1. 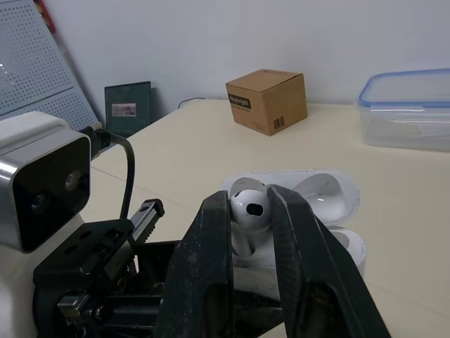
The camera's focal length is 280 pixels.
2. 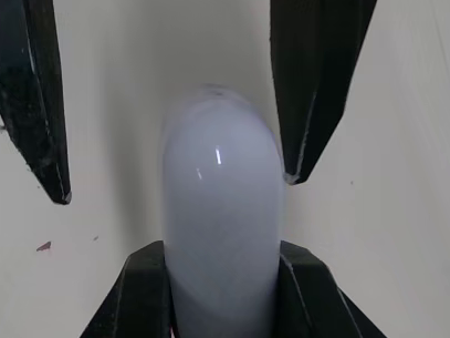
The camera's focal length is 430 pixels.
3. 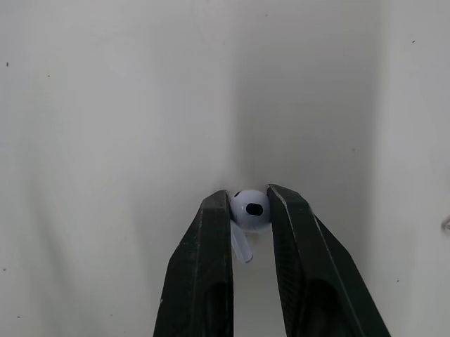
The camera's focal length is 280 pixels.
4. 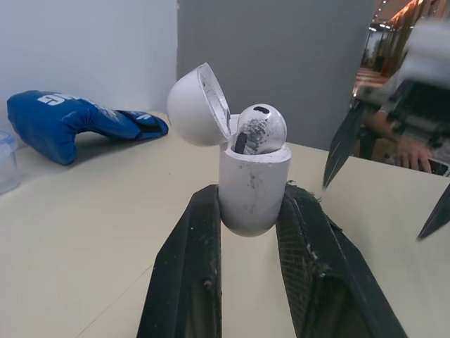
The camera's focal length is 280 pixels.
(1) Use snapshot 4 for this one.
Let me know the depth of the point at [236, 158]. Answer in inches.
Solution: 2.9 inches
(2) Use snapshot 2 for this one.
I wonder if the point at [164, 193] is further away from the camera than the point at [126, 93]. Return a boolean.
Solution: False
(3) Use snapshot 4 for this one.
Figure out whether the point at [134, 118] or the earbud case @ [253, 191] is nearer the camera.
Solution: The earbud case @ [253, 191]
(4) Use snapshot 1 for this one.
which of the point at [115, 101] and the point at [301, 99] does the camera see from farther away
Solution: The point at [115, 101]
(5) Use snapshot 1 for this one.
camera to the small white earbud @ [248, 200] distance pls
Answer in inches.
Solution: 3.7 inches
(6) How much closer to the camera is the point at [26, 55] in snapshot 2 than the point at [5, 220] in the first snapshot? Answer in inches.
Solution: 0.9 inches
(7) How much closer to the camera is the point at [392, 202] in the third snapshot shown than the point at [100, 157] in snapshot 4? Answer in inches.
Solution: 14.4 inches
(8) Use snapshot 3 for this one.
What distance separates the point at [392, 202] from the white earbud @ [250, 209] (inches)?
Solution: 2.3 inches
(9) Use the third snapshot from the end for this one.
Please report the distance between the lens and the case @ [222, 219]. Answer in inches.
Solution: 2.7 inches
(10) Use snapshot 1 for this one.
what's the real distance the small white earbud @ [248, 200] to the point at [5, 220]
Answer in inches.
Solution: 3.4 inches
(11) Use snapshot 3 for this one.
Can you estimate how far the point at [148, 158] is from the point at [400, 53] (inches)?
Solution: 3.8 inches
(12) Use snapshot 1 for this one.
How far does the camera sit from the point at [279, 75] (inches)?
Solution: 21.7 inches
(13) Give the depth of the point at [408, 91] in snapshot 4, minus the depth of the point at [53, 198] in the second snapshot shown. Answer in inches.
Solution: 3.3 inches
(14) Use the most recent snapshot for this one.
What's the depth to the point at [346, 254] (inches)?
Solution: 2.5 inches
